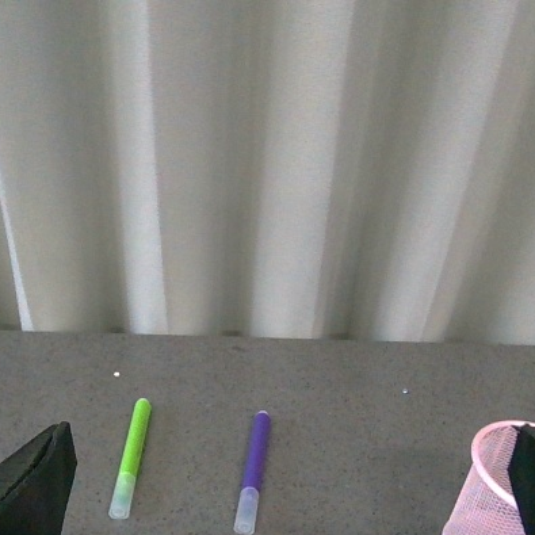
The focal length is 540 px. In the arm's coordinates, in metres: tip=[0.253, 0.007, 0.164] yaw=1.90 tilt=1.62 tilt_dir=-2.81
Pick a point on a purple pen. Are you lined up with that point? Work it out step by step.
Purple pen: pixel (245, 515)
Spot straight below the gripper: below the image
Error right in the image: about 0.006 m
Error up in the image: about 0.227 m
Image right, in the arm's axes = (cos(yaw), sin(yaw)) = (cos(1.90), sin(1.90)) = (-0.323, 0.946)
Image up, in the arm's axes = (-sin(yaw), cos(yaw)) = (-0.946, -0.323)
Move = error right * image right + error up * image up = 0.006 * (-0.323, 0.946) + 0.227 * (-0.946, -0.323) = (-0.217, -0.068) m
New position = tip + move = (0.253, 0.007) + (-0.217, -0.068) = (0.036, -0.061) m
Distance to move = sqrt((-0.217)^2 + (-0.068)^2) = 0.227 m
Lined up (within 0.02 m)? 0.227 >= 0.02, so no
